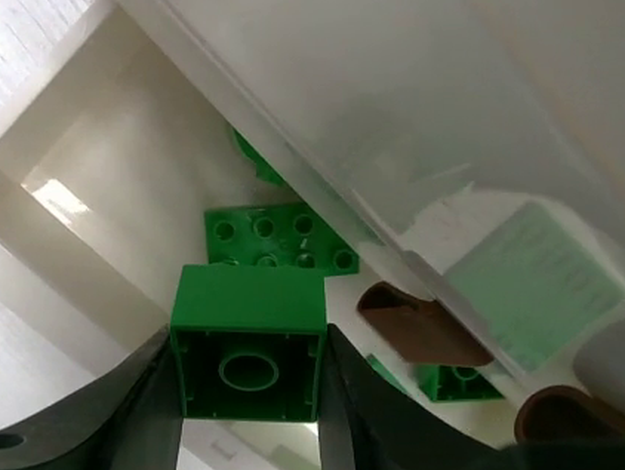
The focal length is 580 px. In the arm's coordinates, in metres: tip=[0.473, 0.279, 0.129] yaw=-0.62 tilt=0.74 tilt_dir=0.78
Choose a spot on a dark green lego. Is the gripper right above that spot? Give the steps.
Dark green lego: pixel (249, 325)
Where the gripper would land: (252, 325)
Error right in the picture: about -0.003 m
Error up in the picture: about 0.005 m
Picture right, in the arm's axes = (cos(yaw), sin(yaw)) = (cos(-0.62), sin(-0.62)) = (0.814, -0.581)
Picture up, in the arm's axes = (-sin(yaw), cos(yaw)) = (0.581, 0.814)
Move = error right * picture right + error up * picture up = -0.003 * (0.814, -0.581) + 0.005 * (0.581, 0.814) = (0.000, 0.006) m
New position = tip + move = (0.473, 0.279) + (0.000, 0.006) = (0.473, 0.285) m
Length of the move = sqrt(0.000^2 + 0.006^2) = 0.006 m
Lined up (within 0.02 m)? 0.006 < 0.02, so yes
